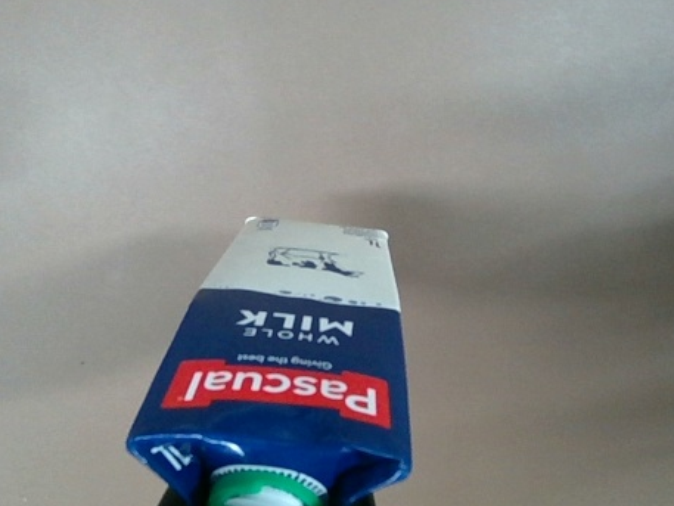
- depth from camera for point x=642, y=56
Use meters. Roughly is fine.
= 0.44
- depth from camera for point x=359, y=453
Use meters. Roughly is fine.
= 0.12
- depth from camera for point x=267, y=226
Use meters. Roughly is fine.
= 0.27
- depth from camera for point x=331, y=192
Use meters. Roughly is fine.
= 0.45
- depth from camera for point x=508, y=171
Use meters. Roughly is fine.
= 0.46
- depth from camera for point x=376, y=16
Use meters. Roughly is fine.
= 0.43
